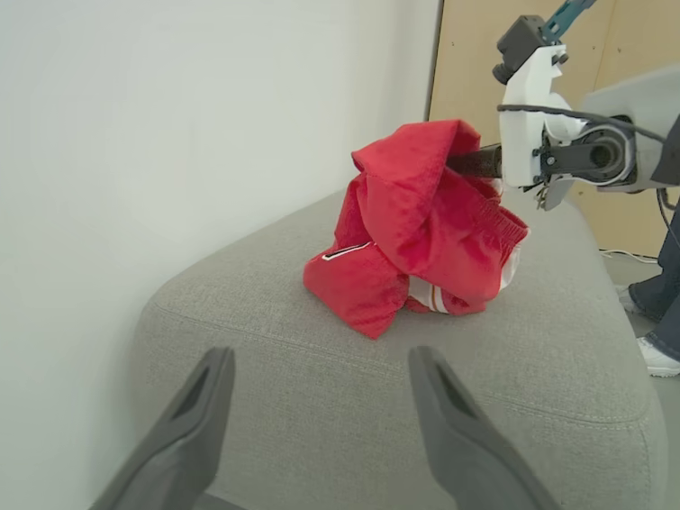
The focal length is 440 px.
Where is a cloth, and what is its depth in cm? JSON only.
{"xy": [421, 254], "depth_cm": 37.2}
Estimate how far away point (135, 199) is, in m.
0.51
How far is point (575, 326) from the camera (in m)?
0.41
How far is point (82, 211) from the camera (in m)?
0.45
